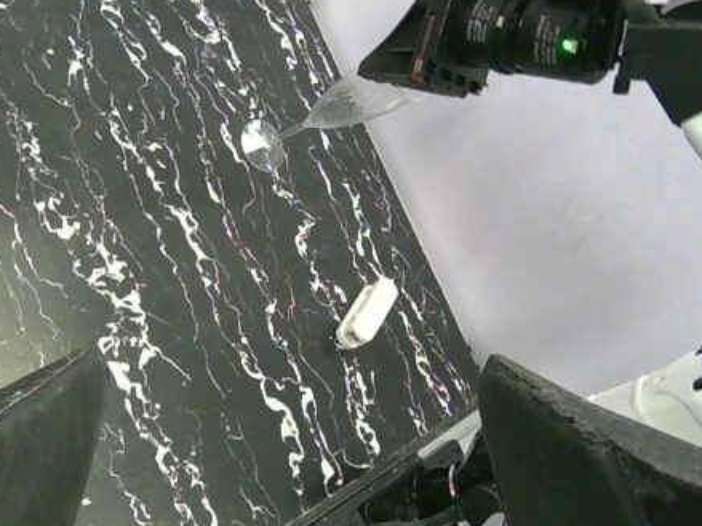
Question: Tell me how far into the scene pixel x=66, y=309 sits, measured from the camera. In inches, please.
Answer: 19.5 in or so.

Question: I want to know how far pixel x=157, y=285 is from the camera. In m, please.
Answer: Around 0.570 m.

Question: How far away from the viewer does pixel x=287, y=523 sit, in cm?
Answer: That's 56.6 cm.

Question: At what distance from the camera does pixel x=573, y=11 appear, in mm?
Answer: Depth: 414 mm.

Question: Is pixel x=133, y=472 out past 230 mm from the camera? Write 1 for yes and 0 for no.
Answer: 1

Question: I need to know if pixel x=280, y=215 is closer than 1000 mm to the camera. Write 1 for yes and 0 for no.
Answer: 1

